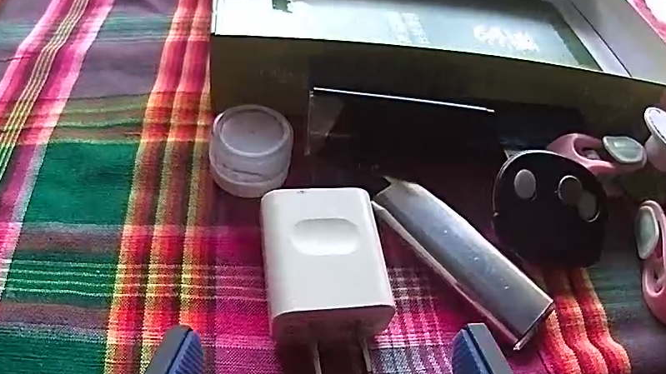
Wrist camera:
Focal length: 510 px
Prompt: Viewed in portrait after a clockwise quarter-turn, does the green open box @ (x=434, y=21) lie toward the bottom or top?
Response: bottom

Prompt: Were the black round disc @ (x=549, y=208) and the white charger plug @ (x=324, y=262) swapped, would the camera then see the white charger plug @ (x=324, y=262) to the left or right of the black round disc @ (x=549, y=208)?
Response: right

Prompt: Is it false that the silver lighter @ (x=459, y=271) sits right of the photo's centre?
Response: no

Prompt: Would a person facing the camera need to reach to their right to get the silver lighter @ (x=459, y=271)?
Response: no

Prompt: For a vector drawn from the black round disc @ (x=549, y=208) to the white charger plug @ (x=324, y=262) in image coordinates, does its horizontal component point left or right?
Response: left

